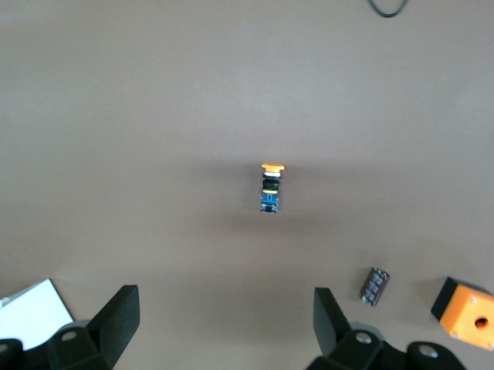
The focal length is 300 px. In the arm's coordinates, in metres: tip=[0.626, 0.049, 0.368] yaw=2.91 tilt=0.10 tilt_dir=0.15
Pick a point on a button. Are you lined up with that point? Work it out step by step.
Button: at (268, 188)
Where the gripper would land: (260, 187)
Error right in the image ≈ 0.015 m
Error up in the image ≈ 0.005 m
Image right, in the arm's axes = (cos(yaw), sin(yaw)) = (cos(2.91), sin(2.91)) = (-0.973, 0.230)
Image up, in the arm's axes = (-sin(yaw), cos(yaw)) = (-0.230, -0.973)
Move = error right × image right + error up × image up = 0.015 × (-0.973, 0.230) + 0.005 × (-0.230, -0.973) = (-0.016, -0.001) m
Target = tip + move = (0.626, 0.049) + (-0.016, -0.001) = (0.610, 0.048) m
Length of the move = √((-0.016)² + (-0.001)²) = 0.016 m
Lined up (within 0.02 m)? 0.016 < 0.02, so yes
